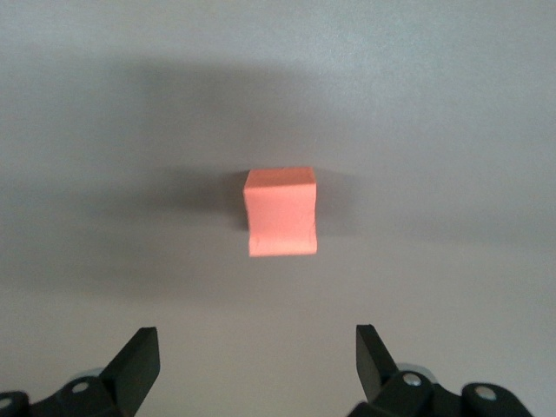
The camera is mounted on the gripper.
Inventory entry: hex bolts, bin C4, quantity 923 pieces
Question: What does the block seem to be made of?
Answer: It looks like soft foam or a similar matte material, but that can't be confirmed from the photo.

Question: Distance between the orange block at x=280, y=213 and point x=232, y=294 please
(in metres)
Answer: 0.149

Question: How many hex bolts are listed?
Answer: The entry lists 923 pieces.

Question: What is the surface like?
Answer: It is a plain, smooth grey surface with soft shadows on it.

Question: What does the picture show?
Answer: A small salmon-orange block sits on a plain grey surface, with two black gripper fingers at the bottom edge of the view.

